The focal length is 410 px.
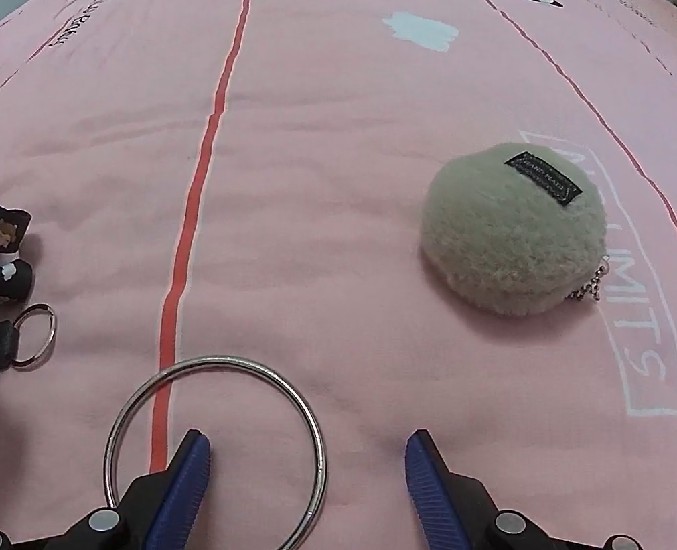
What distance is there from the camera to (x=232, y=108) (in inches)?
8.35

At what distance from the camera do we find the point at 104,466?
10.6 centimetres

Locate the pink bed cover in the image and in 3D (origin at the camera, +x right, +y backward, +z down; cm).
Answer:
(339, 258), at (0.1, -15.1, -0.6)

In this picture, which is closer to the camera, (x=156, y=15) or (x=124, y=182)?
(x=124, y=182)

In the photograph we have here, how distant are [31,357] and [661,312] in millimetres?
267

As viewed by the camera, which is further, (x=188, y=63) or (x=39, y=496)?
(x=188, y=63)

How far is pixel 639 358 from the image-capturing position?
0.129 meters

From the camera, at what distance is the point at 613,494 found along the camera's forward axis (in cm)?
10.0

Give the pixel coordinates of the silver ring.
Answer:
[215, 472]

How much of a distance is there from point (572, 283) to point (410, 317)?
57 millimetres

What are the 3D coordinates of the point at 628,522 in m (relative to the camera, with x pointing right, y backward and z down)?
(0.101, -0.094, 0.076)

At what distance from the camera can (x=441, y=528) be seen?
78mm

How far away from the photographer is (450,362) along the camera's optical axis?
0.417 ft

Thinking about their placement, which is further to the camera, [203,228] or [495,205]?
[203,228]

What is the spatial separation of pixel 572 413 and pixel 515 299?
0.044 meters

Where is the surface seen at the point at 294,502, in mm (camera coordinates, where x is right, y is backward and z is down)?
(-12, -103, 63)

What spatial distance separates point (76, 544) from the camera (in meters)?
0.054

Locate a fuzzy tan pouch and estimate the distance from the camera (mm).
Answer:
(513,238), 116 mm

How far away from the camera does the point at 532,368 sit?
0.125 metres

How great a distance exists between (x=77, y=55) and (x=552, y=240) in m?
0.406
